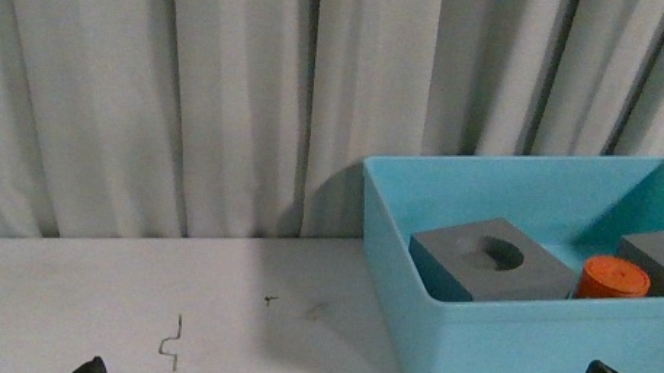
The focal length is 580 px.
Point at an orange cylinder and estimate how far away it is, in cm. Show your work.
Position in the image: (608, 276)
Opposite edges: (581, 277), (648, 277)
Size in pixels = 648 - 581 = 67 px
True size ≈ 4.9 cm
Distance from the camera = focal length × true size / size in pixels = 580 × 4.9 / 67 = 42.4 cm
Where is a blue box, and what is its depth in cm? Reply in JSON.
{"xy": [470, 353], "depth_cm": 38.4}
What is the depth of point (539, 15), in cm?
49.9
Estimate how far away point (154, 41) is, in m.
0.498
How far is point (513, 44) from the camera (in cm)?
51.3
